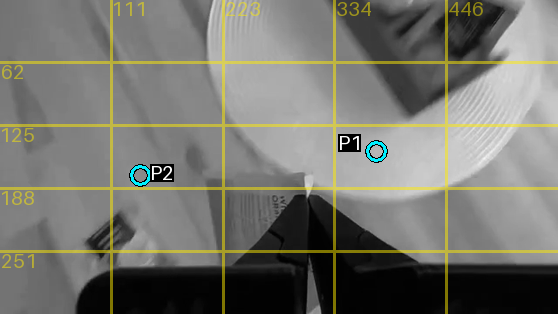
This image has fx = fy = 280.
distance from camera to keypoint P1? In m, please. 0.297
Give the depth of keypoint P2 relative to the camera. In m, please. 0.290
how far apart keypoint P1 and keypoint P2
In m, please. 0.246
